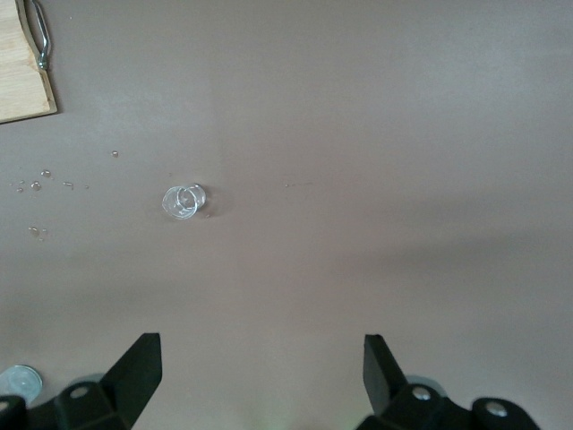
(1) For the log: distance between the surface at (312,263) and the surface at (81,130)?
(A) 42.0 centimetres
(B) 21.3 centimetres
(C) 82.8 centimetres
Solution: (A) 42.0 centimetres
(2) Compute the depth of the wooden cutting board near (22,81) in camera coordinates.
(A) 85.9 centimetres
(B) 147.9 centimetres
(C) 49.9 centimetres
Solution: (C) 49.9 centimetres
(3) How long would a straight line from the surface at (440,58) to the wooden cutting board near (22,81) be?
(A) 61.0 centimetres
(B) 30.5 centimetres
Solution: (A) 61.0 centimetres
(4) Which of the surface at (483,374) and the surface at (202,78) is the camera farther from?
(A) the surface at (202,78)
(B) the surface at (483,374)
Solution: (B) the surface at (483,374)
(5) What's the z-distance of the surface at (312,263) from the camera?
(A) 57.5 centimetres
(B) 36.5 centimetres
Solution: (A) 57.5 centimetres
